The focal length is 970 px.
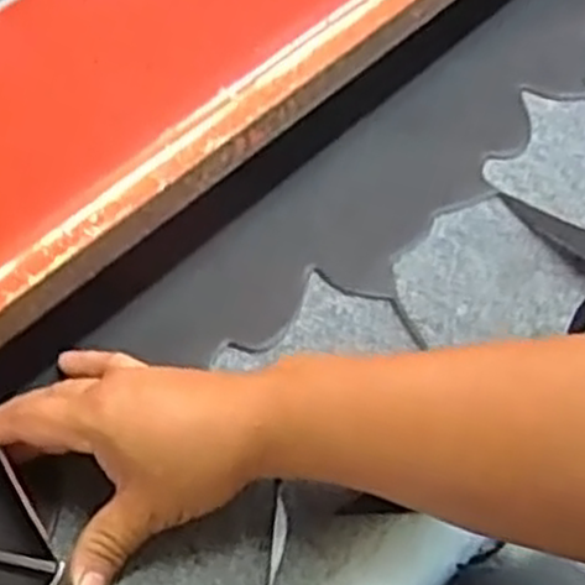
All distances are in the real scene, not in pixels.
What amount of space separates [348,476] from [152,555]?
0.341 ft

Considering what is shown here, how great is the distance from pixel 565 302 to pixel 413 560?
0.174 m

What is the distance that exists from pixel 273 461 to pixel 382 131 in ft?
0.930

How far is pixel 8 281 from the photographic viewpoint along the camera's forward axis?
1.554ft

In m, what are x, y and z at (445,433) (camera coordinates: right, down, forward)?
(0.061, 0.057, 0.394)

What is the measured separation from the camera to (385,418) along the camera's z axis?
406mm

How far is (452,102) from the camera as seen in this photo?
0.661m

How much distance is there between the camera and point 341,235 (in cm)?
57.9

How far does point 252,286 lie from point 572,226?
0.182 m

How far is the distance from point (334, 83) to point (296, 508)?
0.263m

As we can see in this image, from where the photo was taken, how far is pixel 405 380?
41.2 cm

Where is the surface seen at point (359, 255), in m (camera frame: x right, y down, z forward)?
(0.038, -0.021, 0.572)

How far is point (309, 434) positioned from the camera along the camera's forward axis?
0.419 meters

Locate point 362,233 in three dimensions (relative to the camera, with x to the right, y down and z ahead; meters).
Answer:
(0.040, -0.034, 0.581)

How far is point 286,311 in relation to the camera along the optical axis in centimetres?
54.8

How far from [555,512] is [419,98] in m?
0.354

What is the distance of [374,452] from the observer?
410mm

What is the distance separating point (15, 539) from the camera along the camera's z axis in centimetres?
46.5
